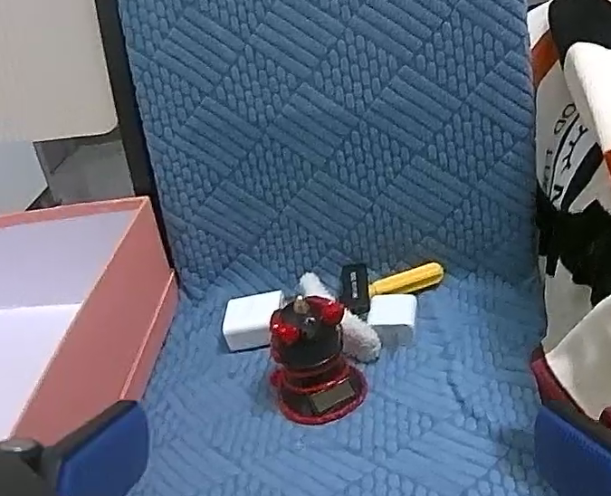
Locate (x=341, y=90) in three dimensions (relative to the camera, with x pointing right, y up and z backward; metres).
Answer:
(0.031, 0.137, -0.574)

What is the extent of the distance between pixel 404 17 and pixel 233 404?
13.80 inches

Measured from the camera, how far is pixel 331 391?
51.5 centimetres

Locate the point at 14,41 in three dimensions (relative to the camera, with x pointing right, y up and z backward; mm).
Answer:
(-300, 211, -622)

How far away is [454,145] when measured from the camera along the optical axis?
22.65 inches

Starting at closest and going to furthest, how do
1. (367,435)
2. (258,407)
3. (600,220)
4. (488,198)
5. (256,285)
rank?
(600,220) → (367,435) → (258,407) → (488,198) → (256,285)

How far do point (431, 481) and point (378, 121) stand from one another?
307mm

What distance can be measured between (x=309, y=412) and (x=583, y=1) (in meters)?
0.41

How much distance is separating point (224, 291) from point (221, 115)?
0.18m

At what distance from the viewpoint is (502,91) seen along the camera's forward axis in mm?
541

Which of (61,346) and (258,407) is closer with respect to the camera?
(61,346)

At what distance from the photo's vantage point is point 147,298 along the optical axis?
61.3 cm

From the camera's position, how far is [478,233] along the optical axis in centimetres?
61.0

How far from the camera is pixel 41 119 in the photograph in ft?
2.15

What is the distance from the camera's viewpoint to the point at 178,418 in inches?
21.23

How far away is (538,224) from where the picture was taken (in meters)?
0.61

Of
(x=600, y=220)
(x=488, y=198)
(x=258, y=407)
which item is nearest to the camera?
(x=600, y=220)

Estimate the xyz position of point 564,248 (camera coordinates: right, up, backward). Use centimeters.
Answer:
(19.0, 0.0, -46.9)

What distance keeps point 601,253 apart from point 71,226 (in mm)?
501

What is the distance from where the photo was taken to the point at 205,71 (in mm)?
585

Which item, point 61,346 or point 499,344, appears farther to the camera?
point 499,344

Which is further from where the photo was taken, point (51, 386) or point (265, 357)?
point (265, 357)

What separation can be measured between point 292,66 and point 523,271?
11.24 inches
